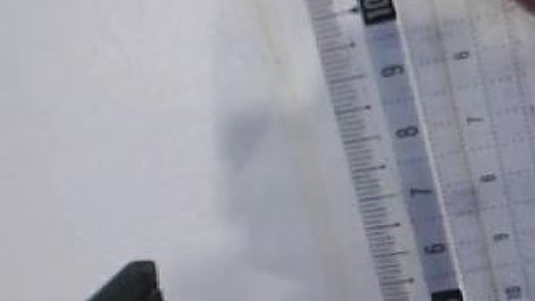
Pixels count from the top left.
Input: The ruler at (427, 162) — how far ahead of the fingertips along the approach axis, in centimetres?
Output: 1.2 cm.
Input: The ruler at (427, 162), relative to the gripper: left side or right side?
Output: Right.
